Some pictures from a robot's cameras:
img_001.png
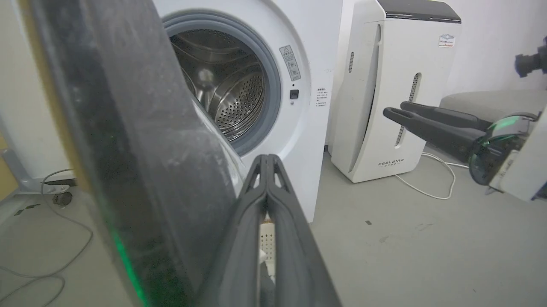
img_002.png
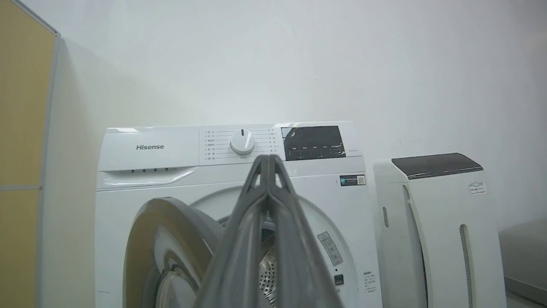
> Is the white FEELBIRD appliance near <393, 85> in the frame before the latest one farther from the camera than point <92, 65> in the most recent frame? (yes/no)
no
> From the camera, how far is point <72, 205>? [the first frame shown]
85.4 cm
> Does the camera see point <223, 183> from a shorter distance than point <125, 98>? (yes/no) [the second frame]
yes
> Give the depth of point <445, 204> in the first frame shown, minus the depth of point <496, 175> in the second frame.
-22.2 cm
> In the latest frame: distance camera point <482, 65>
113.9 cm
